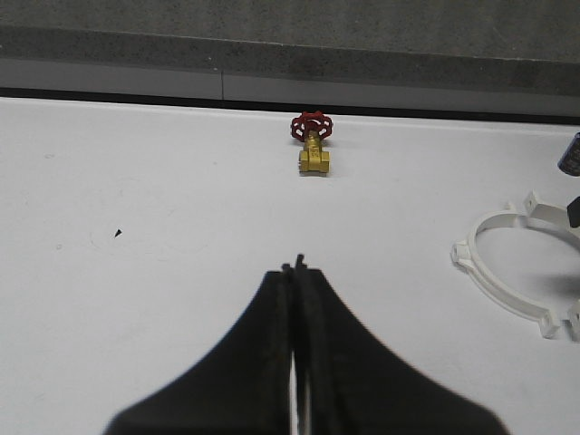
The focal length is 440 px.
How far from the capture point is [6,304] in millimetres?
366

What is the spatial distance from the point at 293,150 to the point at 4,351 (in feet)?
1.149

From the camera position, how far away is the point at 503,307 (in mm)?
400

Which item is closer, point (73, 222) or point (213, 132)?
point (73, 222)

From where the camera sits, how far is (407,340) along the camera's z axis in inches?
14.57

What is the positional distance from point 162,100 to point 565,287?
512 mm

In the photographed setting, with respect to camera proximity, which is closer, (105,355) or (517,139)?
(105,355)

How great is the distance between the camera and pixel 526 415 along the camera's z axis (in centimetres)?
33.1

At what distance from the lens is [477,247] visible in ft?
1.487

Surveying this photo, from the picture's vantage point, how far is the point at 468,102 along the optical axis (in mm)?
612

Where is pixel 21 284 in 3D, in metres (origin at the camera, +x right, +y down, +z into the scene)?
(-0.229, 0.074, 0.381)

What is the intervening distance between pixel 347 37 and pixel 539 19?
233mm

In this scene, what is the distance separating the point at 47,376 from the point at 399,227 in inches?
13.27

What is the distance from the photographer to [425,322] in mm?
384

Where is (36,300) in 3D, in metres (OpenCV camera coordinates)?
(-0.210, 0.085, 0.371)

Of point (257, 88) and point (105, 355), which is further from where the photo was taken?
point (257, 88)

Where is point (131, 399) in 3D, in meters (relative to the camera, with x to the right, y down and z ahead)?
(-0.114, 0.144, 0.320)

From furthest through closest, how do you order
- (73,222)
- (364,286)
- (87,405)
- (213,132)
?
(213,132) → (73,222) → (364,286) → (87,405)

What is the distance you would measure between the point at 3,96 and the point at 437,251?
0.571 m

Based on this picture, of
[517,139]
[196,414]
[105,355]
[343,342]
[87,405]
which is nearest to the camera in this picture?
[196,414]

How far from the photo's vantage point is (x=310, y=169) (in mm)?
513

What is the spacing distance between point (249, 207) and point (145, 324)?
16.1cm

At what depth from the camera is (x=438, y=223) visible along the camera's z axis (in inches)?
18.69
